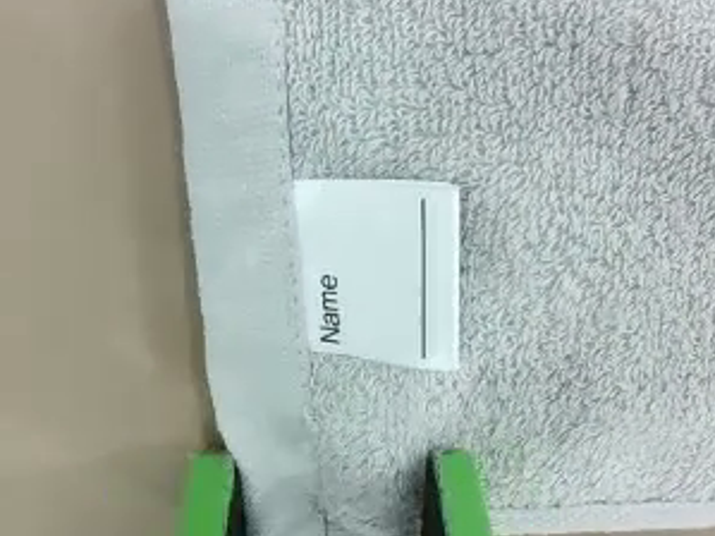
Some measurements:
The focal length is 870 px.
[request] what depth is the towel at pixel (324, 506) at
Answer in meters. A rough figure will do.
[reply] Roughly 0.16m from the viewpoint.
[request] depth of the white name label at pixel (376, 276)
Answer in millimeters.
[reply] It's 145mm away.
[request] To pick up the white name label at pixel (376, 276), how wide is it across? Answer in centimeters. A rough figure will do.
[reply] Best guess: 3cm.
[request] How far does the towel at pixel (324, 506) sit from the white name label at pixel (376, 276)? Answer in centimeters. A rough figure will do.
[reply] approx 5cm
